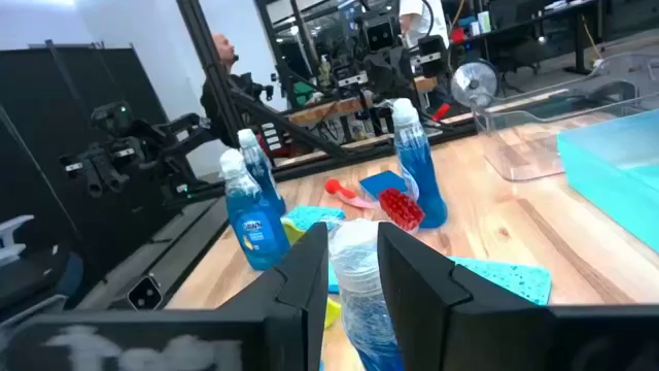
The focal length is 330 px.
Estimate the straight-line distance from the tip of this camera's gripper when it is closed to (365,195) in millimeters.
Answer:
488

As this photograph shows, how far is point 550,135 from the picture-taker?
448 millimetres

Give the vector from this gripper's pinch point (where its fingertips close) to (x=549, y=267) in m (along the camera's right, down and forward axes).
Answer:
(0.201, 0.062, 0.208)

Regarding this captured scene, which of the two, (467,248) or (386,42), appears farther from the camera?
(386,42)

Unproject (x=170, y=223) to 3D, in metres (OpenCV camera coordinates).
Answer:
(-1.537, 0.395, 3.257)

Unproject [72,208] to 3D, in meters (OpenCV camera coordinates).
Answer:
(-1.843, 0.189, 2.393)

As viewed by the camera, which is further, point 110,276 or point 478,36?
point 478,36

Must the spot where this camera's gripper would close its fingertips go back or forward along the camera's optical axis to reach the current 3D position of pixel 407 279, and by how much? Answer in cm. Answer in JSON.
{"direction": "back", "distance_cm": 3.1}

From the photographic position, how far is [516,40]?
3638 millimetres

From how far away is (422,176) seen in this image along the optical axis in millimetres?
414

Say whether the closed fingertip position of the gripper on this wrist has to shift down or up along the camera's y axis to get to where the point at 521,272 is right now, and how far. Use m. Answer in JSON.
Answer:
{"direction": "down", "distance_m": 0.066}

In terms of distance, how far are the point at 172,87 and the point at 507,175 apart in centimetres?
351.6

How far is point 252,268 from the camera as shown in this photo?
477mm

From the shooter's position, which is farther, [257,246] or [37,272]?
[37,272]

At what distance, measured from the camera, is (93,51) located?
9.277 ft

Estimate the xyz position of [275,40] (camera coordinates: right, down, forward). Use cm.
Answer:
(-37.7, -102.1, 240.6)

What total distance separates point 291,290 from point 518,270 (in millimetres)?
321

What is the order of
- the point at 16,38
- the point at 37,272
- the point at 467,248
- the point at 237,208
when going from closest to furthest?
the point at 467,248
the point at 237,208
the point at 37,272
the point at 16,38

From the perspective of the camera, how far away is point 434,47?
528 millimetres

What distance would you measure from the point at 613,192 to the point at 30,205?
285.9 centimetres

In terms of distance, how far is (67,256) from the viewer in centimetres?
159.7

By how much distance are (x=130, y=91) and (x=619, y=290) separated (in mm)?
3621

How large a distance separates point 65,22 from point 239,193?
11.465 feet

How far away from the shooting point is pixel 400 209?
41.9 cm

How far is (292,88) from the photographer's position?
7.010 feet

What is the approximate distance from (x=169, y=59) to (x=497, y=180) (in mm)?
3529

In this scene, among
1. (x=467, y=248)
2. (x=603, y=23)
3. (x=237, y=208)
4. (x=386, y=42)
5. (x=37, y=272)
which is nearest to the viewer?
(x=467, y=248)
